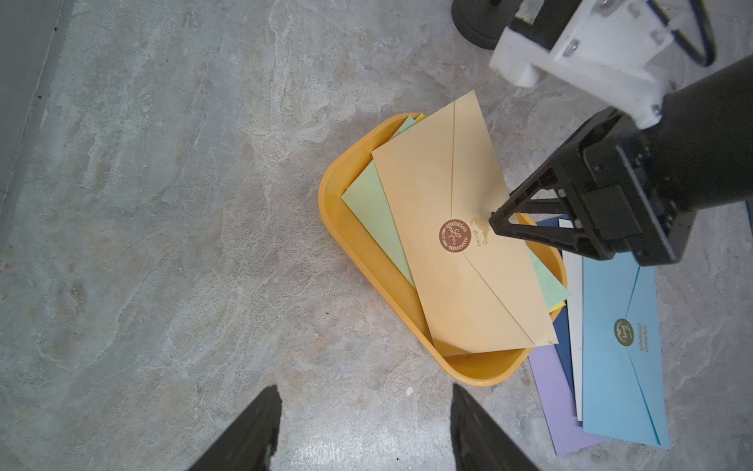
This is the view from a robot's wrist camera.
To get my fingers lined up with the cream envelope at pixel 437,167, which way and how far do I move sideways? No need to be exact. right by 0.07 meters
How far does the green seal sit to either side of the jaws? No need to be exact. right by 0.32 meters
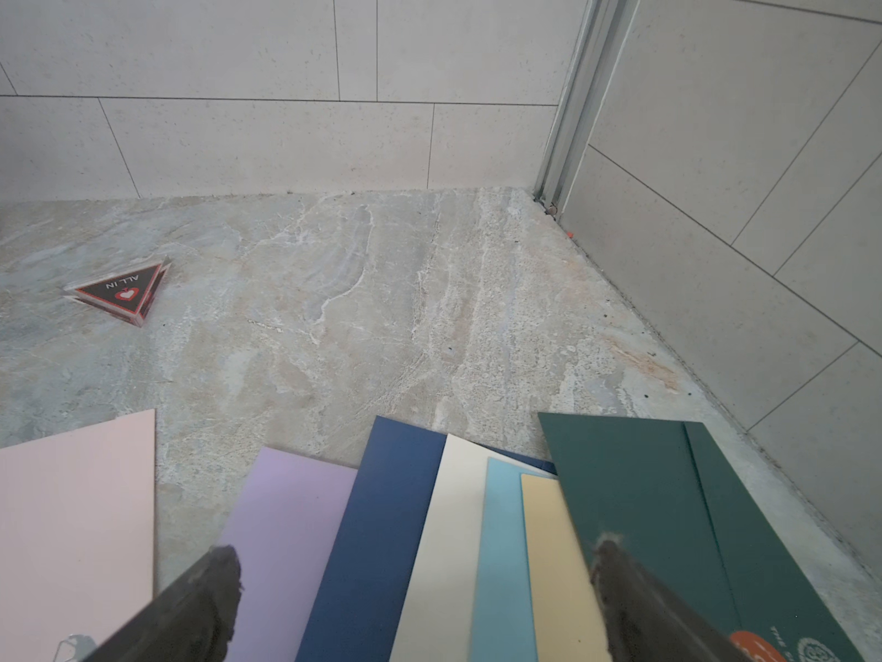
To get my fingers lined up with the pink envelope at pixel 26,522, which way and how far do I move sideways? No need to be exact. left by 0.18 meters
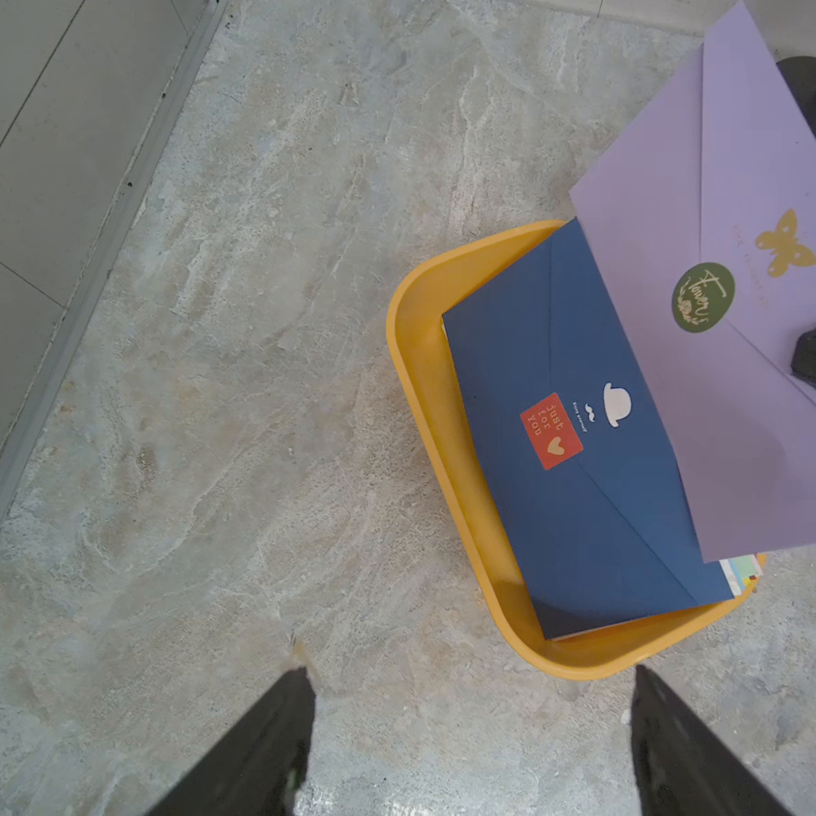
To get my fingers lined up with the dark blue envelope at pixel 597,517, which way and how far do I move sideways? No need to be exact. right by 0.07 meters
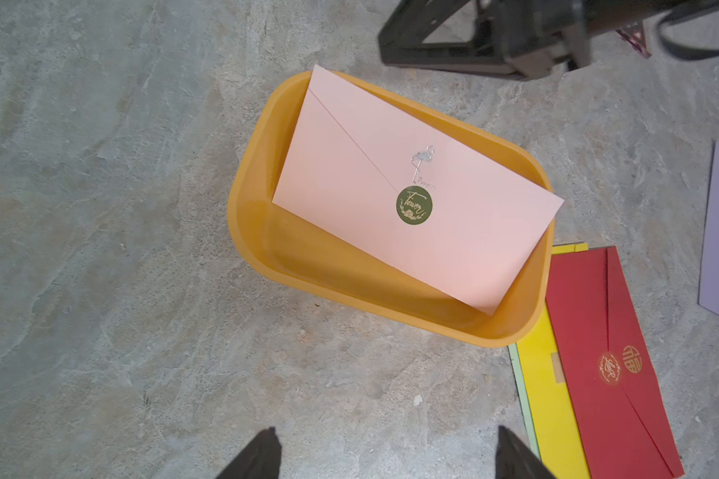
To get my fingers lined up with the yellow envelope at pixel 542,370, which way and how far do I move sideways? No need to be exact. right by 0.14 meters
